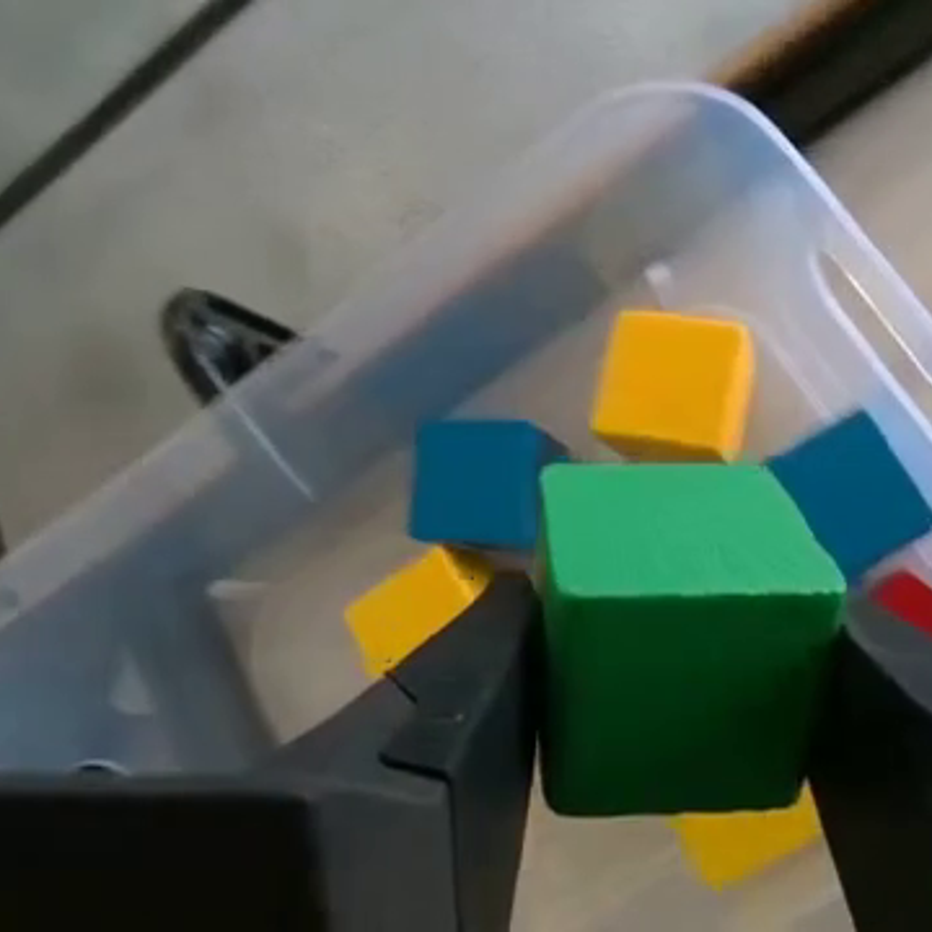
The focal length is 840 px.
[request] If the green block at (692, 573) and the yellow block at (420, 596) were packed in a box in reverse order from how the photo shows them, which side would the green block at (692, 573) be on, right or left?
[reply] left
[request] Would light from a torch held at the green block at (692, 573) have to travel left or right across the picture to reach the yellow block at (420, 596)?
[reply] left
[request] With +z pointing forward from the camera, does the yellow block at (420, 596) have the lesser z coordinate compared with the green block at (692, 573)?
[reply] no
